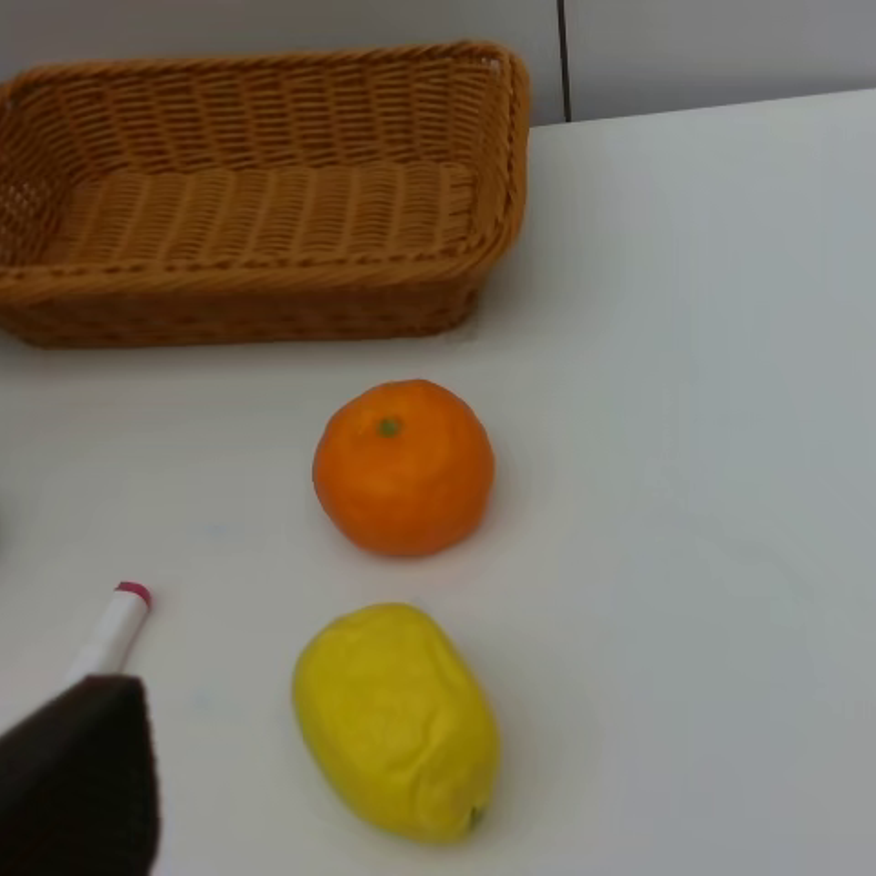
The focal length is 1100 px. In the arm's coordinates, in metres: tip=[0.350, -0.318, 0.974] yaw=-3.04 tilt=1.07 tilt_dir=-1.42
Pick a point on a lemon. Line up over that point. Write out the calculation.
Lemon: pixel (395, 718)
Going straight down, the gripper lands: below the picture
Gap right in the picture ≈ -0.064 m
Gap up in the picture ≈ 0.100 m
Picture right, in the arm's axes = (cos(yaw), sin(yaw)) = (cos(-3.04), sin(-3.04)) = (-0.995, -0.101)
Picture up, in the arm's axes = (-sin(yaw), cos(yaw)) = (0.101, -0.995)
Move = gap right * picture right + gap up * picture up = -0.064 * (-0.995, -0.101) + 0.100 * (0.101, -0.995) = (0.074, -0.093) m
New position = tip + move = (0.350, -0.318) + (0.074, -0.093) = (0.424, -0.411) m
Length of the move = sqrt(0.074^2 + (-0.093)^2) = 0.119 m
Lined up before moving (within 0.02 m)? 0.119 >= 0.02, so no
